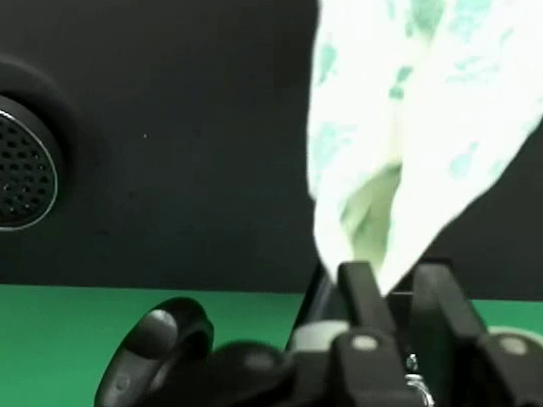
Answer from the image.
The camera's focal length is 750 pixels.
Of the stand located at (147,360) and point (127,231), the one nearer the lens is the stand located at (147,360).
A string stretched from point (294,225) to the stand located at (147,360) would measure 22.1 cm.
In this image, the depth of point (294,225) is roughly 50.1 cm.
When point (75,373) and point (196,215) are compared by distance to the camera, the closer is point (196,215).
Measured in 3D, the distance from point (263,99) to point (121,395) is 21.6 cm.
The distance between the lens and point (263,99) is 44.8 cm.
